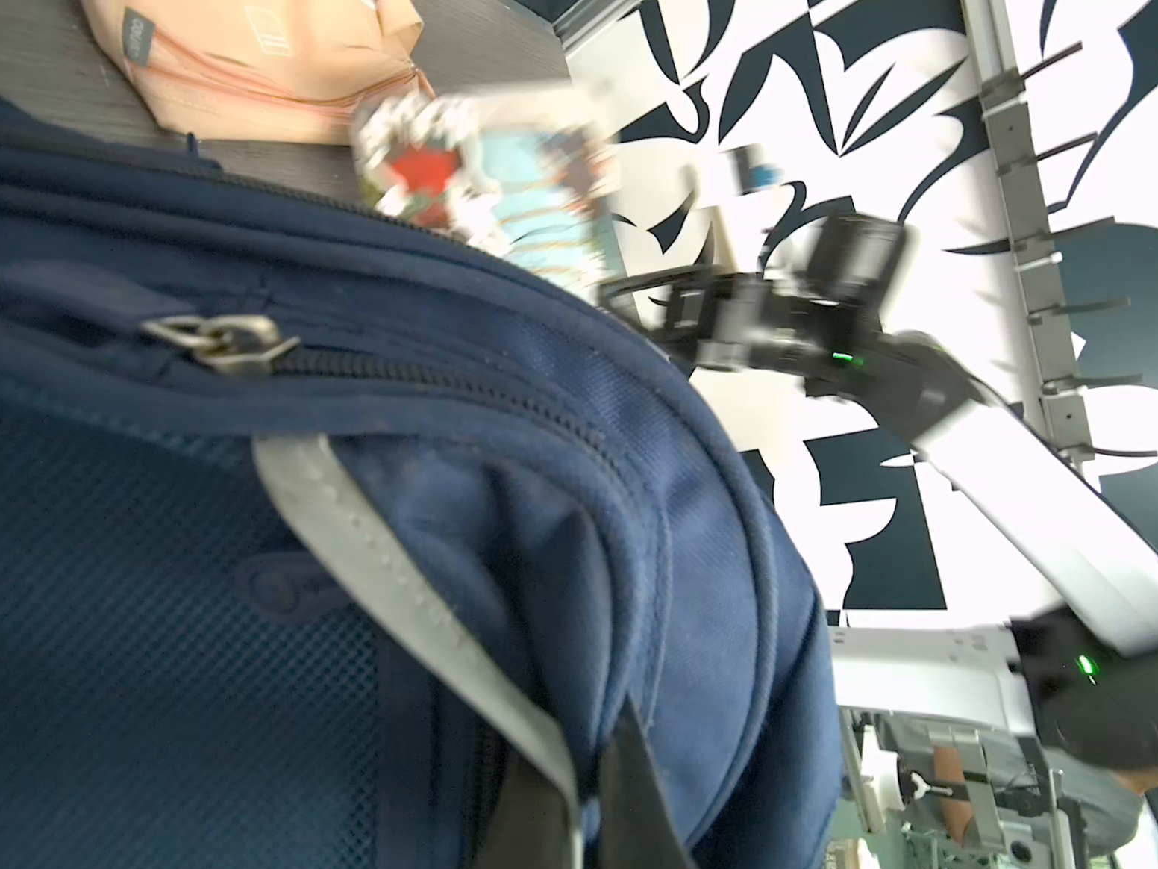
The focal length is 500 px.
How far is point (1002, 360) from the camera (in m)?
0.601
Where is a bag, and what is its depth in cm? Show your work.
Position in the image: (237, 69)
Edge pixels: (124, 71), (420, 71)
Size in pixels = 420 − 124 = 296 px
Real size ≈ 20.0 cm
Depth = focal length × real size ÷ size in pixels = 500 × 20.0 ÷ 296 = 33.8 cm
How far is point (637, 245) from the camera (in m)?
0.800
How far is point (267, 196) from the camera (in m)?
0.083
